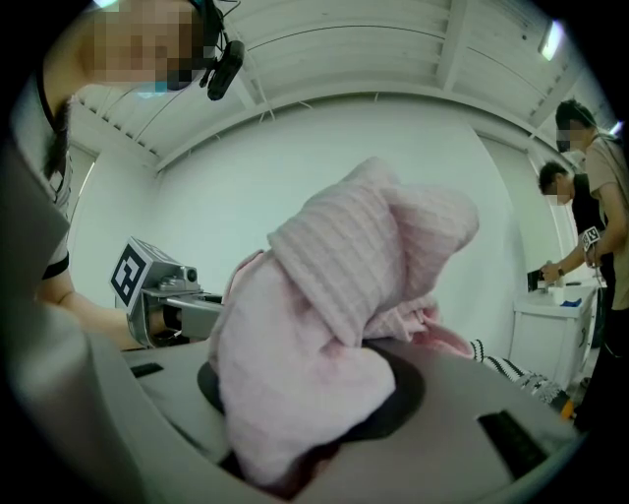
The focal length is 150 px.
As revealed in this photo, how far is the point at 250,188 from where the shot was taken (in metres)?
1.03

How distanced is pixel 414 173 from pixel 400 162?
11.8cm

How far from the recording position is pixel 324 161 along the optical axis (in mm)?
942

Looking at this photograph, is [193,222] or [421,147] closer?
[421,147]

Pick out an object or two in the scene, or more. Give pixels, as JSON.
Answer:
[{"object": "cloth", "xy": [344, 294]}]

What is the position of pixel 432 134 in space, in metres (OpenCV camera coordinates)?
(0.917, -0.921, 0.808)

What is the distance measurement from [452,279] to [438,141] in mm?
1027

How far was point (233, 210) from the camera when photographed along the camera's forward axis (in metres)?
1.04

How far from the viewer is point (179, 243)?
113.1cm

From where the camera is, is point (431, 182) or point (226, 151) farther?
point (226, 151)

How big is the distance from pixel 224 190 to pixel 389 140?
1356 mm

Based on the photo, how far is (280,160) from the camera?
1.01 m

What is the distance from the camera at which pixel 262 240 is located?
965mm

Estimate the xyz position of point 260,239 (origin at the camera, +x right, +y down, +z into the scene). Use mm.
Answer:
(-378, -79, 974)

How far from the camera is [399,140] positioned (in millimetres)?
856

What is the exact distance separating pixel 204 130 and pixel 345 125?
139.9 cm

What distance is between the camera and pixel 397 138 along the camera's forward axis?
861 mm
